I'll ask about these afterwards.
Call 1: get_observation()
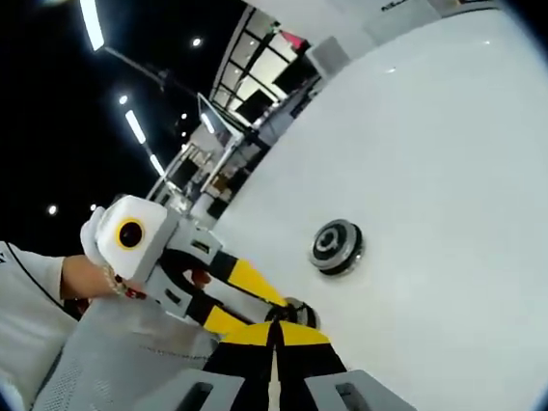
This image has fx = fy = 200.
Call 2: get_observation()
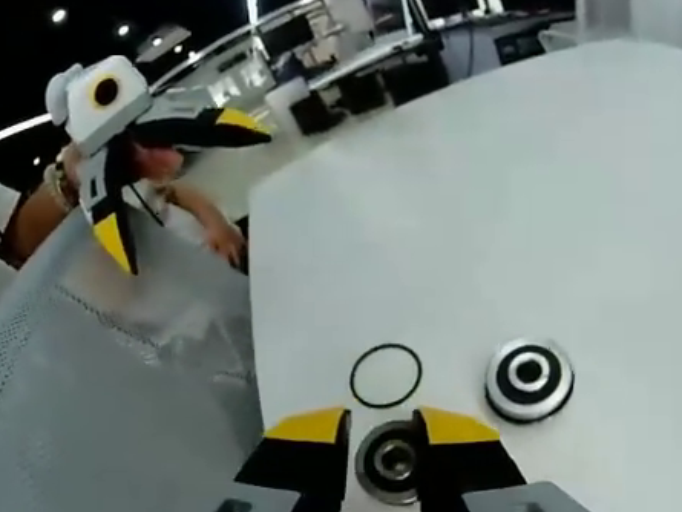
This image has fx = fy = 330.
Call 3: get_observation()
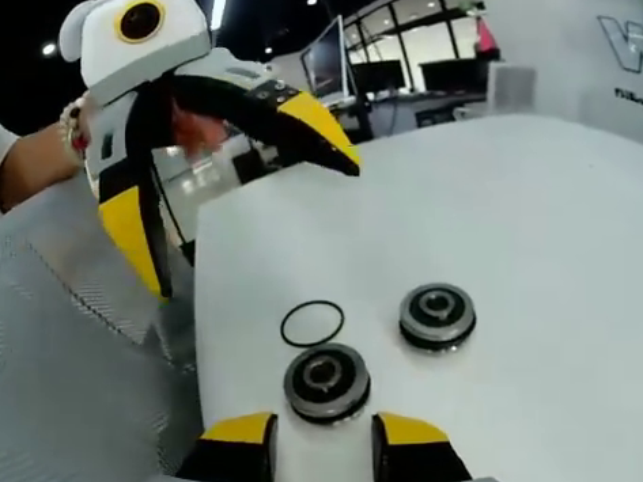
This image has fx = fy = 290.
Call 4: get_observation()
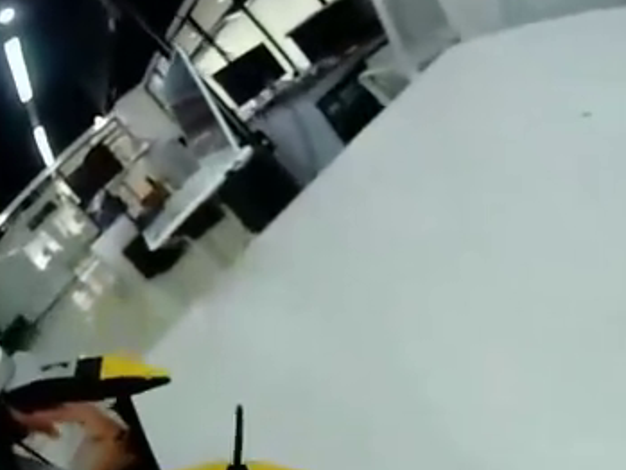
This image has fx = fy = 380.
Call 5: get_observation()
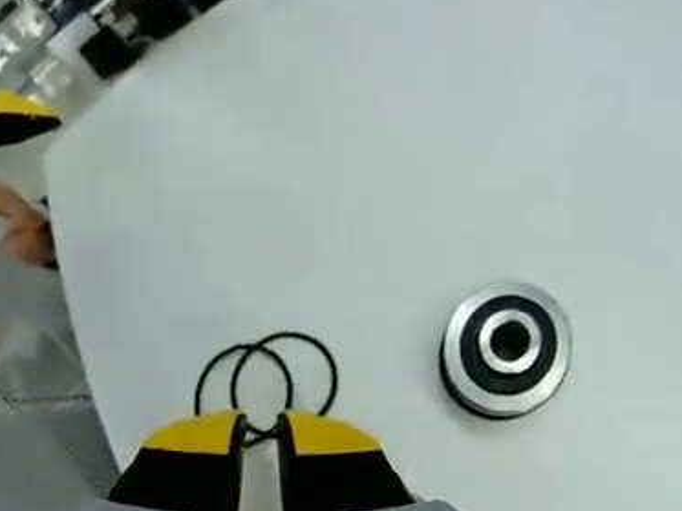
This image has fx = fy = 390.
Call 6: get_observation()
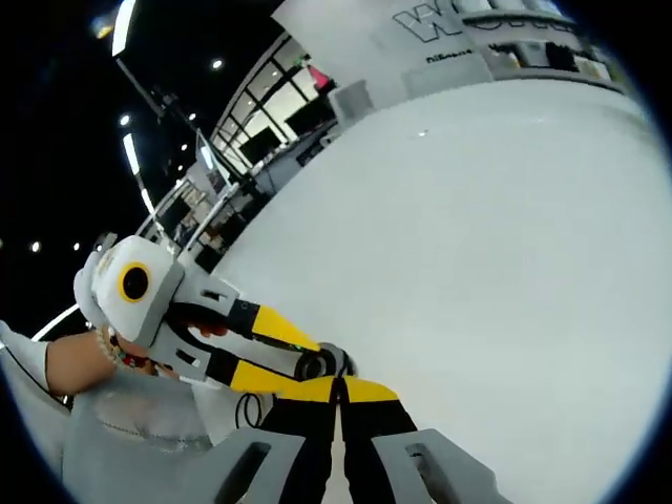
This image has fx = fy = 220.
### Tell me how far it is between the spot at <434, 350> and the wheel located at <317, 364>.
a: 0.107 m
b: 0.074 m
b: 0.074 m

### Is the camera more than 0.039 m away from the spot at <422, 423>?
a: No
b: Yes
b: Yes

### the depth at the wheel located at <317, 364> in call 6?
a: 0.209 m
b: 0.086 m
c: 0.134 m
c: 0.134 m

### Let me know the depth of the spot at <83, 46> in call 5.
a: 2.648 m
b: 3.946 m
a: 2.648 m

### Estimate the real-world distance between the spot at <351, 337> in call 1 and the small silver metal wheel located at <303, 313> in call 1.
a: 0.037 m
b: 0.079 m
a: 0.037 m

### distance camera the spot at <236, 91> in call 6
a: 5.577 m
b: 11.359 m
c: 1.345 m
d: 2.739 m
d: 2.739 m

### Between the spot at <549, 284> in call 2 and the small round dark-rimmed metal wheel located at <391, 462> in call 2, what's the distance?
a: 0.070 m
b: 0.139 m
b: 0.139 m

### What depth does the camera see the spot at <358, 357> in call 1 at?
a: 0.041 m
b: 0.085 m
b: 0.085 m

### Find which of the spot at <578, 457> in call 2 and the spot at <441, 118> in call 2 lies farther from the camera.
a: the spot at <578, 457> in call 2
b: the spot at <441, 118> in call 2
b: the spot at <441, 118> in call 2

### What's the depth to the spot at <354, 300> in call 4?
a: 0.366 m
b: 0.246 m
a: 0.366 m

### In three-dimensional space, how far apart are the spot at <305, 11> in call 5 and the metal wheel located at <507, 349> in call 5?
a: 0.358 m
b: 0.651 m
a: 0.358 m

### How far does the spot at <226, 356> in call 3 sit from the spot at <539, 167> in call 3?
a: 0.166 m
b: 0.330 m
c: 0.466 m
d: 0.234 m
c: 0.466 m

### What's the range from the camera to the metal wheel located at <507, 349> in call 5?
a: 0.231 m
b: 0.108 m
b: 0.108 m

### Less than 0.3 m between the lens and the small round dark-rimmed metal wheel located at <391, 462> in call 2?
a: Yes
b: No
a: Yes

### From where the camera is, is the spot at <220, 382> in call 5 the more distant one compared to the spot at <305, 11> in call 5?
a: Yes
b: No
b: No

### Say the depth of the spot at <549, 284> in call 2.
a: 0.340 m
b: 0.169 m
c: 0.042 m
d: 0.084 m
b: 0.169 m

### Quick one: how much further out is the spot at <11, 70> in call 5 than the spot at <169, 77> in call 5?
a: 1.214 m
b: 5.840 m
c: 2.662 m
c: 2.662 m

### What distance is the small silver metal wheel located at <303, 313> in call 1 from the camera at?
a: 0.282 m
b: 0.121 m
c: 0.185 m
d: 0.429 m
b: 0.121 m

